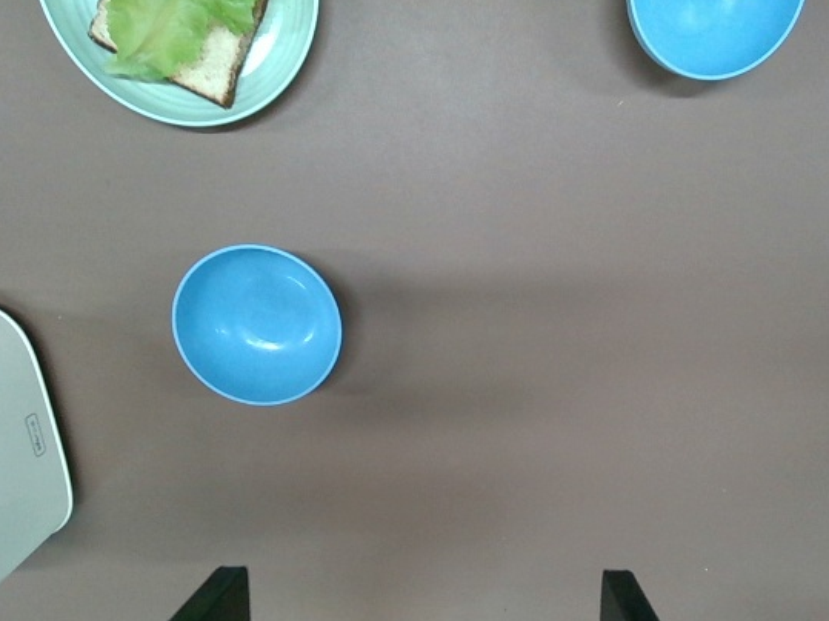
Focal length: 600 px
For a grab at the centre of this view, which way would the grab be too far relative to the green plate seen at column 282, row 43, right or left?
right
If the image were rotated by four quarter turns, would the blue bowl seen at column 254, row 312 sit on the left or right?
left
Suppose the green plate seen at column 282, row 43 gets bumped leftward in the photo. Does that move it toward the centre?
no
